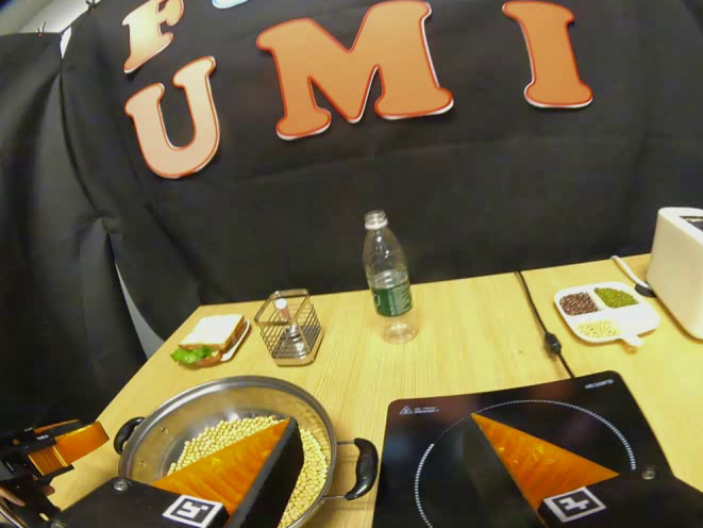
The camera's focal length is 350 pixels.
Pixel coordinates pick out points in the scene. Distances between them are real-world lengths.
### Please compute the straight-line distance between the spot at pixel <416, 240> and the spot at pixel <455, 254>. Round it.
approx 10 cm

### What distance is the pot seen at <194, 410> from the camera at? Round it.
Depth: 36 cm.

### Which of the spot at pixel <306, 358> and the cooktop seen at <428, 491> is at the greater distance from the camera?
It's the spot at pixel <306, 358>.

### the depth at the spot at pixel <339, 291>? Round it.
I'd estimate 81 cm.

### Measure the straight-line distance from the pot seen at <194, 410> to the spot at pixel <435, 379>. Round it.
Straight line: 32 cm.

